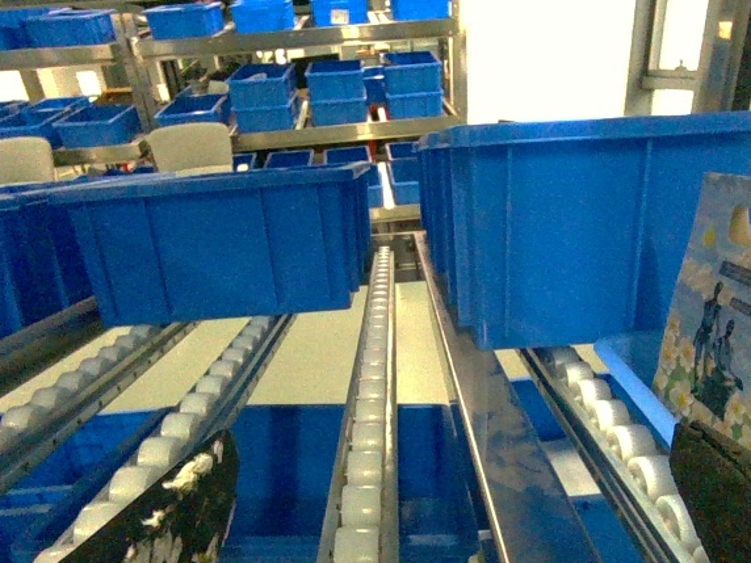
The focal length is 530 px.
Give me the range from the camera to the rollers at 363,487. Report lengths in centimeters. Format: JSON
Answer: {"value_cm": 31.3}
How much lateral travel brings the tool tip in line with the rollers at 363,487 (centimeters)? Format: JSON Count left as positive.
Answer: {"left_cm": 3.6}
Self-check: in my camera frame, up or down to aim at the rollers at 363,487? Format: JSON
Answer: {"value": "down"}
